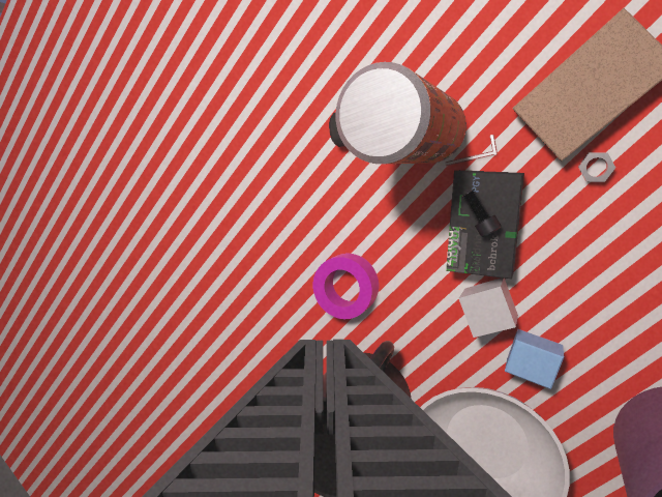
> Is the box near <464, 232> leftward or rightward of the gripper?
Right
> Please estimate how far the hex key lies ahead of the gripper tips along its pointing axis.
25.8 cm
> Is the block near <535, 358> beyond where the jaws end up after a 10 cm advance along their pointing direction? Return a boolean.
True
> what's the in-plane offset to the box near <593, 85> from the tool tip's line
Right: 17.2 cm, up: 3.3 cm
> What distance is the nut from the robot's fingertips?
28.7 cm
